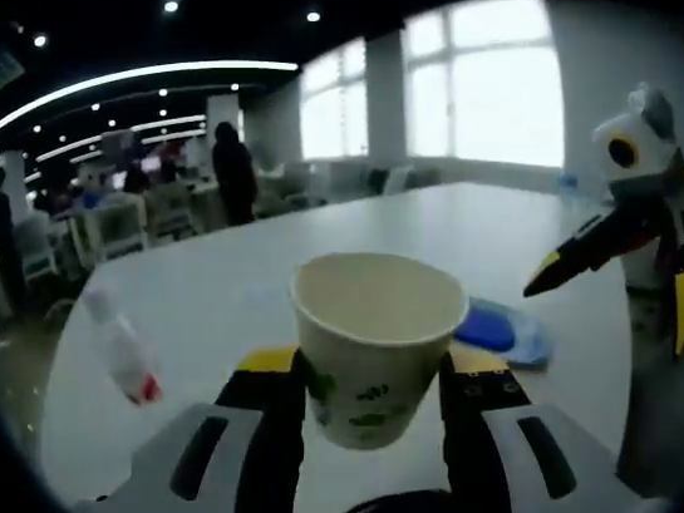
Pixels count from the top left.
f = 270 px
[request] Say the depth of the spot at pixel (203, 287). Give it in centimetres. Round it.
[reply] The depth is 53 centimetres.
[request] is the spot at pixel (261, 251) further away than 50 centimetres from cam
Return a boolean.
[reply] true
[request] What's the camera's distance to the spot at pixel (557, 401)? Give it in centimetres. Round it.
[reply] It's 19 centimetres away.
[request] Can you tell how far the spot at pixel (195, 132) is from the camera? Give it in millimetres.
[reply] Its depth is about 4744 millimetres.
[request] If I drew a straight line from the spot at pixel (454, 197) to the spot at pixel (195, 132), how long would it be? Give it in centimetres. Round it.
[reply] Best guess: 568 centimetres.
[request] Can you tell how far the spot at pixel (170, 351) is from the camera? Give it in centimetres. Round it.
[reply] 33 centimetres.
